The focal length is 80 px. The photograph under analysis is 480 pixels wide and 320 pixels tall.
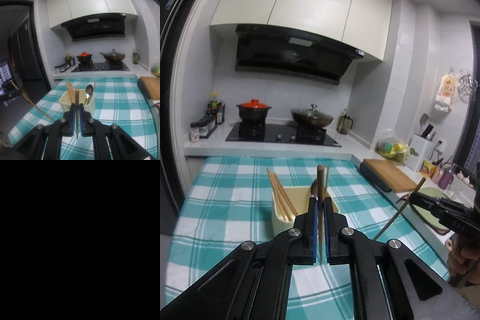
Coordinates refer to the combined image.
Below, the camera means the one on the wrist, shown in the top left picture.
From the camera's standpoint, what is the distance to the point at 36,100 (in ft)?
4.66

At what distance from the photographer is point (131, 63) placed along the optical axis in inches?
37.61

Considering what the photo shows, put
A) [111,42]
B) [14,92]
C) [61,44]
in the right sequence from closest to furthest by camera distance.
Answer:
[14,92] < [111,42] < [61,44]

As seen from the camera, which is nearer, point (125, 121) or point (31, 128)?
point (125, 121)

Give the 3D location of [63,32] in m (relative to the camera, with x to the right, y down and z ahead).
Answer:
(-0.296, -0.934, 1.242)

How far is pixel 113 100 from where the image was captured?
46.2cm

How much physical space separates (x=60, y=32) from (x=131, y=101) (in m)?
1.45

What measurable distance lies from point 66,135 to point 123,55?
995mm

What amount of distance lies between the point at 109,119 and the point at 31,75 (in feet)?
4.21

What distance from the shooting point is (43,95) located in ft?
3.93

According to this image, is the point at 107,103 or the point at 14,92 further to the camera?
the point at 107,103

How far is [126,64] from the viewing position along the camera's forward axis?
0.95m

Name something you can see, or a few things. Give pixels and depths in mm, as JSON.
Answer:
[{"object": "dark fridge", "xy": [27, 59], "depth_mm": 979}, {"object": "metal spoon", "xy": [89, 91], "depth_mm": 387}, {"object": "wok", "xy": [113, 56], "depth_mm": 802}, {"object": "cream utensil holder", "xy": [91, 106], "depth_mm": 324}, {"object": "teal checked tablecloth", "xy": [121, 104], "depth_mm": 410}, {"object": "orange-lidded pot", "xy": [84, 57], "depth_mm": 1002}]

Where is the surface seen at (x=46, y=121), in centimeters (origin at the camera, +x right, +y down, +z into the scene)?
(-20.2, 25.1, 38.3)

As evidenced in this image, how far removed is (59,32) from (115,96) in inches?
51.73

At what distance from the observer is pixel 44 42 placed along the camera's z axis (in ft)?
2.77

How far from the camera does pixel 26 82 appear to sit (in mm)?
1274

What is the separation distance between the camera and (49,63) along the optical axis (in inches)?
37.48
